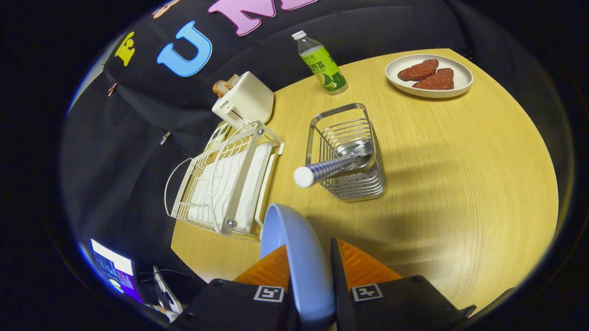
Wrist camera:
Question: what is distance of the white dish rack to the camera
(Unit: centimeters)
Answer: 43.5

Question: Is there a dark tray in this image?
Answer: no

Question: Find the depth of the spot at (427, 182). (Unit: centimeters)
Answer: 17.7

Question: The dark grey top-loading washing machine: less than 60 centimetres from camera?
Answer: dark grey top-loading washing machine not visible

